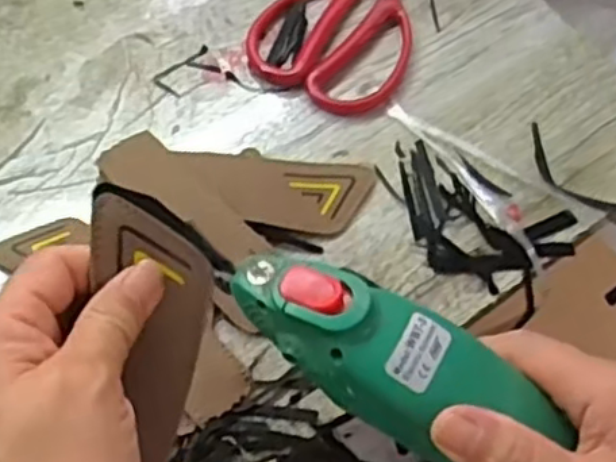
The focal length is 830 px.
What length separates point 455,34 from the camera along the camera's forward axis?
1.786 ft

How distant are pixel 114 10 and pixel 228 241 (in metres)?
0.202

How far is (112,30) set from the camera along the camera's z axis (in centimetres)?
53.6

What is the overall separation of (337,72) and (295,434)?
0.228 m

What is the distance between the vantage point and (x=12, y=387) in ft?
0.817

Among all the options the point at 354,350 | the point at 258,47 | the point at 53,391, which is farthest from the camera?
the point at 258,47

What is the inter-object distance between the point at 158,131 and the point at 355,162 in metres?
0.119

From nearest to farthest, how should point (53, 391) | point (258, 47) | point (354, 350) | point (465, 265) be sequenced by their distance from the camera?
point (53, 391) < point (354, 350) < point (465, 265) < point (258, 47)

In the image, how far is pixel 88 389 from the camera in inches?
10.00

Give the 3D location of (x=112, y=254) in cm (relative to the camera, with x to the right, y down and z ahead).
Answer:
(-6.9, 0.8, 29.4)

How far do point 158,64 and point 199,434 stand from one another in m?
0.241

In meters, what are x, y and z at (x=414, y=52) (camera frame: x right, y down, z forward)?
(0.068, -0.115, 0.535)

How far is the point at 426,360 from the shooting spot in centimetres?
27.6

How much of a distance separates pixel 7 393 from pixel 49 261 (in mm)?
54

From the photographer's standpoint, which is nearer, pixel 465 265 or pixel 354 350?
pixel 354 350

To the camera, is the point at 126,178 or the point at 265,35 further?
the point at 265,35

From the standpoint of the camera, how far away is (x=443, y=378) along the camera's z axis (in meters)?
0.277

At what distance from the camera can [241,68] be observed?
52.4 cm

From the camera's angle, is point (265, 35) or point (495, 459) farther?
point (265, 35)

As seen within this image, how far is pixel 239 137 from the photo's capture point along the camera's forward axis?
1.639ft

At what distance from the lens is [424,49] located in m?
0.538

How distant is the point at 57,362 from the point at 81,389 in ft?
0.040

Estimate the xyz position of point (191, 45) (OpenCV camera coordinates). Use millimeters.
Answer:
(-74, -118, 532)
